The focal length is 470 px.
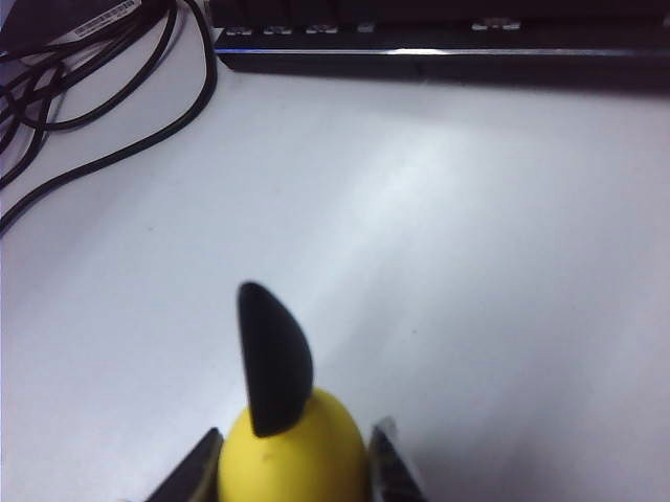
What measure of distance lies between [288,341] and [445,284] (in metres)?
0.077

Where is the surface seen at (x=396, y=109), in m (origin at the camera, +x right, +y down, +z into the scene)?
(0.021, -0.054, 0.184)

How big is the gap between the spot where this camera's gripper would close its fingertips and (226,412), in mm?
57

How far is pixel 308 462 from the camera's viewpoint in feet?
0.271

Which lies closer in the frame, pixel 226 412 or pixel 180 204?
pixel 226 412

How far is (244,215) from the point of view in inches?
7.22

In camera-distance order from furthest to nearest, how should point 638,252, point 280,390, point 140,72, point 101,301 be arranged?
1. point 140,72
2. point 101,301
3. point 638,252
4. point 280,390

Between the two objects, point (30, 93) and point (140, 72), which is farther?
point (30, 93)

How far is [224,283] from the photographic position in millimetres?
170

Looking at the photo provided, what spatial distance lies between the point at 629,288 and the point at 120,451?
0.511ft

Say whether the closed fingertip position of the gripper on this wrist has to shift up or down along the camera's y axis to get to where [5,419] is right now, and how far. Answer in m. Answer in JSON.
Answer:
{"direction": "down", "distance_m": 0.025}

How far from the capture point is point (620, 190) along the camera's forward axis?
13.7cm

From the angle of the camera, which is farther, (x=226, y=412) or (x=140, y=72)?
(x=140, y=72)

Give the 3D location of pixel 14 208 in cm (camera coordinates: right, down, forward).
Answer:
(-16.0, -2.0, 23.4)

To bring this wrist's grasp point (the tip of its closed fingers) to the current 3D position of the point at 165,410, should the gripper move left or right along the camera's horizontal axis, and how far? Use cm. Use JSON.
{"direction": "left", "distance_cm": 4.7}

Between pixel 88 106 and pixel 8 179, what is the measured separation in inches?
2.25

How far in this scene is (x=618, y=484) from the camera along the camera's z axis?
0.104 m

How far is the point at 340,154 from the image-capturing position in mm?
182

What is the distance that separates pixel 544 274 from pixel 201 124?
16.4 cm

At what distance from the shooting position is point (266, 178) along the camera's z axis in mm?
189

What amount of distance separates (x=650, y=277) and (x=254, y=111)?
16.4 centimetres

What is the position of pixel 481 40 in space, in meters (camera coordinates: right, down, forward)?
(0.046, -0.069, 0.158)

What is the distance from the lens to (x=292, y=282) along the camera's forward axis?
160mm

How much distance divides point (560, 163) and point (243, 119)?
0.133m

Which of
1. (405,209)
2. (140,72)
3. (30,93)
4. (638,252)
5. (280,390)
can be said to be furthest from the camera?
(30,93)

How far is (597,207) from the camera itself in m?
0.136

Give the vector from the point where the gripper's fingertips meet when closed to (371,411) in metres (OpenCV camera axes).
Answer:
(0.017, 0.007, 0.034)
